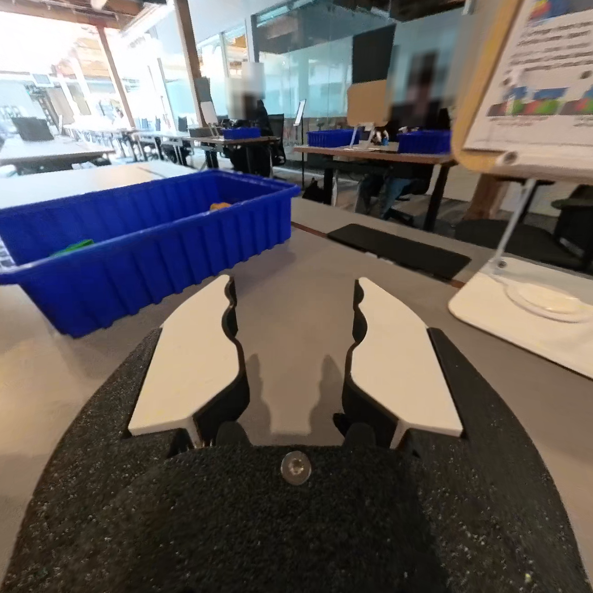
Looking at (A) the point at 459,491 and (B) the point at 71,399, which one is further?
(B) the point at 71,399

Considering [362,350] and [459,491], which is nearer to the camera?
[459,491]

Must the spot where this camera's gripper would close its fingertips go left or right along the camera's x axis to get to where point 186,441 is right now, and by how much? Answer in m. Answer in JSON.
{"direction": "left", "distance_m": 0.026}

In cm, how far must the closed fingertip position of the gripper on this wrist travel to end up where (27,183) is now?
152.2

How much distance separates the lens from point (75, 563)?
1.48 inches

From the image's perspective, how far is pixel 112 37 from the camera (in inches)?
195.44

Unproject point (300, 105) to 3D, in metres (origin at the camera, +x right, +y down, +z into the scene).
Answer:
(0.053, -2.603, 3.385)

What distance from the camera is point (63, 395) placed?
0.761 ft

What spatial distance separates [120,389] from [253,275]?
1.110ft

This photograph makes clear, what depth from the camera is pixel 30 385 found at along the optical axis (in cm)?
24.2

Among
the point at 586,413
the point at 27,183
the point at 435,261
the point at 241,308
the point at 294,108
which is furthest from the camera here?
the point at 294,108

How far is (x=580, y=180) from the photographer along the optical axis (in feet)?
0.806

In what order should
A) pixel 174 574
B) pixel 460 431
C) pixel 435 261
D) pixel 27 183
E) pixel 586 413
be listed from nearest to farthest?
1. pixel 174 574
2. pixel 460 431
3. pixel 586 413
4. pixel 435 261
5. pixel 27 183

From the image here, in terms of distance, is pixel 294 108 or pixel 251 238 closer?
pixel 251 238

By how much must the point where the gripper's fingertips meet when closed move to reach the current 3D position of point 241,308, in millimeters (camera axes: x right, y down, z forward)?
(-73, 26, 189)

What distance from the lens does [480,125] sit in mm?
294

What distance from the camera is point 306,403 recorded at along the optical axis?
220 millimetres

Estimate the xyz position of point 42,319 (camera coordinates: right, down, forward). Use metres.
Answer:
(-0.328, 0.030, 0.322)

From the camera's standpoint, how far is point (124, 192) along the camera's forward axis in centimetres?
47.0

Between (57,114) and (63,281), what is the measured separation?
21.430 ft

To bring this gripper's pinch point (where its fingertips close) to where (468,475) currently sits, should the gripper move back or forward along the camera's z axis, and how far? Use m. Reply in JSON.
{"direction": "back", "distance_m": 0.092}

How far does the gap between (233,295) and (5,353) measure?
13.10 inches

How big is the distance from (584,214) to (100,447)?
5.764ft

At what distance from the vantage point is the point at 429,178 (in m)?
2.115

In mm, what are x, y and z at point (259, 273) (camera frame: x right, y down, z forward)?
(-60, -37, 405)

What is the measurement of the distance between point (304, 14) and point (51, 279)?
18.491 ft

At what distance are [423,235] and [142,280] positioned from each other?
51.2 cm
